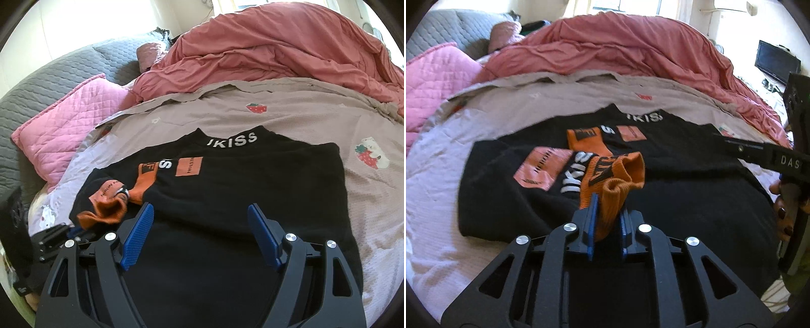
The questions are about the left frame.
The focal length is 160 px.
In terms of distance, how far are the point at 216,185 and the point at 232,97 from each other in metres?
0.330

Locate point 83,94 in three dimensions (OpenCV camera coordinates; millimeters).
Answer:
(-630, -388, 589)

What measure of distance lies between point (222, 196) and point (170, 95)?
464 millimetres

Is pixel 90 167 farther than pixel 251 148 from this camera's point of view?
Yes

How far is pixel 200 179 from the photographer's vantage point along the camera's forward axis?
0.229 metres

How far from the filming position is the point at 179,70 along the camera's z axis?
52.6cm

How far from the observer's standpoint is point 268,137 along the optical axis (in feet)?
0.836

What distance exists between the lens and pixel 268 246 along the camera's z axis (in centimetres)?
7.3

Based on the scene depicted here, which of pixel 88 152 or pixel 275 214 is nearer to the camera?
pixel 275 214

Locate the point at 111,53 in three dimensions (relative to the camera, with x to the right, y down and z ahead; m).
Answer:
(-0.675, -0.857, 0.794)

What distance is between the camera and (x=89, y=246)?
0.216ft

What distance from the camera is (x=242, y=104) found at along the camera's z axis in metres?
0.380

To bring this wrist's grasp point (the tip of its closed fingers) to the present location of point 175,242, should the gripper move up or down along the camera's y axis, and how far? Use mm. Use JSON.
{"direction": "down", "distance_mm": 55}

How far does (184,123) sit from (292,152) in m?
0.277

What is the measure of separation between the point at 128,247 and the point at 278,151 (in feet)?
0.771

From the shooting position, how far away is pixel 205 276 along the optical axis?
129 mm

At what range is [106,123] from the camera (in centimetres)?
54.2

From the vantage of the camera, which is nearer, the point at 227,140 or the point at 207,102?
the point at 227,140

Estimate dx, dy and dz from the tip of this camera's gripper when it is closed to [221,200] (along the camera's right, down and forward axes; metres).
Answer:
(0.025, 0.007, 0.065)

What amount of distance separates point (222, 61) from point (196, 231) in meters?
0.549

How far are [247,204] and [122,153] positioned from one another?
0.354 m

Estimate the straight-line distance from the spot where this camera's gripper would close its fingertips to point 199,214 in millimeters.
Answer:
58

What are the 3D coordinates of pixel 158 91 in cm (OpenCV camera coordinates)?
(-17.3, -30.9, 57.4)

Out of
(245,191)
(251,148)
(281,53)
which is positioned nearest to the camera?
(245,191)

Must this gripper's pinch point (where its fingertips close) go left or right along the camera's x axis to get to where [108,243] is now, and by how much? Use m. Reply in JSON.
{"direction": "left", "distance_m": 0.050}

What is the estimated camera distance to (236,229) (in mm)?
157

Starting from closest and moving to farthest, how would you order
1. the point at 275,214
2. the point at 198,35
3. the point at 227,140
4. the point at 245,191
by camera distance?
the point at 275,214, the point at 245,191, the point at 227,140, the point at 198,35
